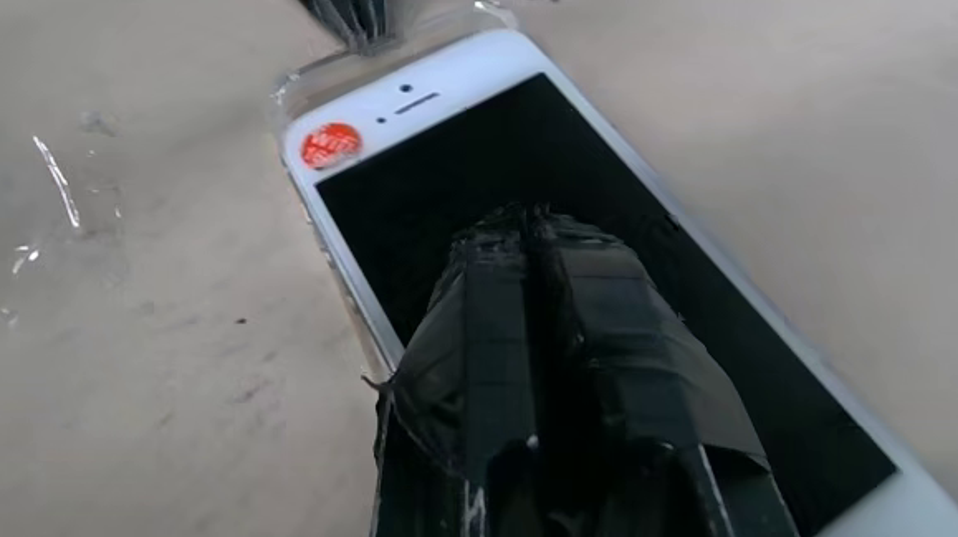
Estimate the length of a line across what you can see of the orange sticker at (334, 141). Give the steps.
Physical span: about 1.3 cm
Edges: (302, 158), (356, 130)
Apparent span = sqrt((356 - 302)^2 + (158 - 130)^2) = 61 px
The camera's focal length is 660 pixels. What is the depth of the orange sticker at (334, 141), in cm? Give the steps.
Distance from the camera = focal length * physical span / apparent span = 660 * 1.3 / 61 = 14.1 cm
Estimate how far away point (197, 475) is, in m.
0.110
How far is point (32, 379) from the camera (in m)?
0.121
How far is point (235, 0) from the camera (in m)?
0.170
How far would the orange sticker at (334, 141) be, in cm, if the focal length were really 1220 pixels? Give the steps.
Distance from the camera = focal length * physical span / apparent span = 1220 * 1.3 / 61 = 26.0 cm
